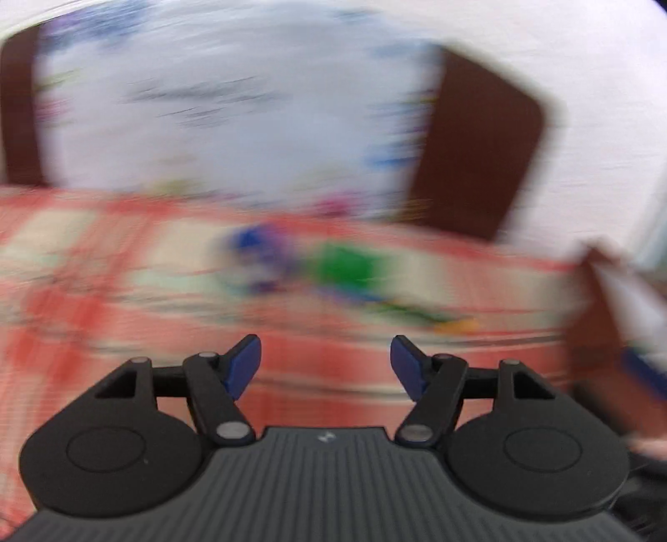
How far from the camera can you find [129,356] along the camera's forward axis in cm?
18.1

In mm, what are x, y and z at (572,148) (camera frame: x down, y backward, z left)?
(-188, -342, -387)

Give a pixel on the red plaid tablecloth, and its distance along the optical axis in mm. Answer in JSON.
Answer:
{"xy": [104, 250], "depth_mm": 242}

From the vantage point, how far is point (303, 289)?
26.7 centimetres

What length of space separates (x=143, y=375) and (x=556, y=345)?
36.5 cm

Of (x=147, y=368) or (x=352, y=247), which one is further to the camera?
(x=352, y=247)

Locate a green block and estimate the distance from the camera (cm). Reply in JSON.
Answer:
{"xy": [347, 260], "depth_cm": 30.7}

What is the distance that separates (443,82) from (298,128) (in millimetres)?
171

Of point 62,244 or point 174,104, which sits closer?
point 62,244

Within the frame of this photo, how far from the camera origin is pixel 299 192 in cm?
35.9

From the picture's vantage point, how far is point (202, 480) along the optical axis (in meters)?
0.046

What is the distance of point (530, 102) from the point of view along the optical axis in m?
0.289

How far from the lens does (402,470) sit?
4.9 cm

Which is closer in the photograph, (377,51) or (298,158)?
(377,51)

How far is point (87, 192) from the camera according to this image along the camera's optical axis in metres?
0.317

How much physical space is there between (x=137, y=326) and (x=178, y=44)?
277 mm

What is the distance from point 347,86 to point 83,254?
1.026 ft

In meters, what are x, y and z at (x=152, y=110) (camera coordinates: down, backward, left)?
(-0.177, -0.275, 0.190)

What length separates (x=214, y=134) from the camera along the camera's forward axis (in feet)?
1.001
